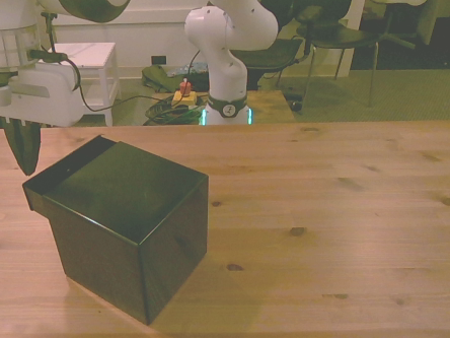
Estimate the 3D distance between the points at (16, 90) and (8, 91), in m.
0.01
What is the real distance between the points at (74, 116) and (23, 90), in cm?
7.6
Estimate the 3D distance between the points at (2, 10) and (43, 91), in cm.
10.5
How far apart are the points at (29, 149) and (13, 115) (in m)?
0.06
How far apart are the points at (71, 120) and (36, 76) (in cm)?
6.9
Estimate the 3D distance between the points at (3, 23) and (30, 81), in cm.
7.5
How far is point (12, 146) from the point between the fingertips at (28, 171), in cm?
4.8
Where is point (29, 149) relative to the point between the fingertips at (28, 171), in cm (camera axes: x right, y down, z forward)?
1.3, -3.2, -3.3
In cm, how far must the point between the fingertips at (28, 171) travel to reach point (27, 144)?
5.7
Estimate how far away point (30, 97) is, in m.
0.52
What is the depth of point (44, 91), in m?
0.51
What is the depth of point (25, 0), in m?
0.48
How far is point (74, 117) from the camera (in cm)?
52.0
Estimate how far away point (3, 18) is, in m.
0.47
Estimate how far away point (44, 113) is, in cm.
52.5
